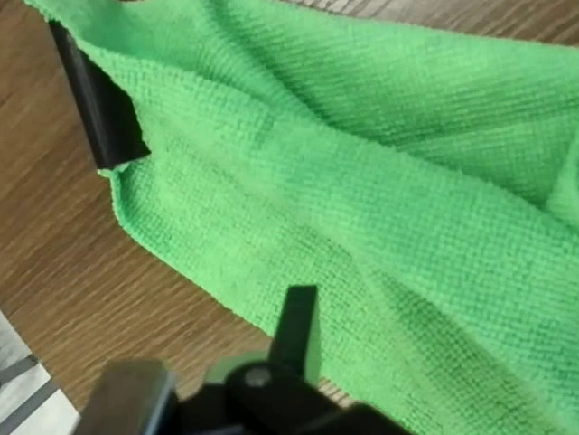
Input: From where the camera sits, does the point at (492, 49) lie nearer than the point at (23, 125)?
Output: yes
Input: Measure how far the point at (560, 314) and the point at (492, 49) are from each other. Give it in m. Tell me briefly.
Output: Somewhere around 0.071 m.
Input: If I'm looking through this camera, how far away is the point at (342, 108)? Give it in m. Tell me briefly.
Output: I'd say 0.196 m.
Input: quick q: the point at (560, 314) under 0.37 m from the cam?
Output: yes
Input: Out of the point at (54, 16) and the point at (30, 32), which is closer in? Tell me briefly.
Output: The point at (54, 16) is closest.
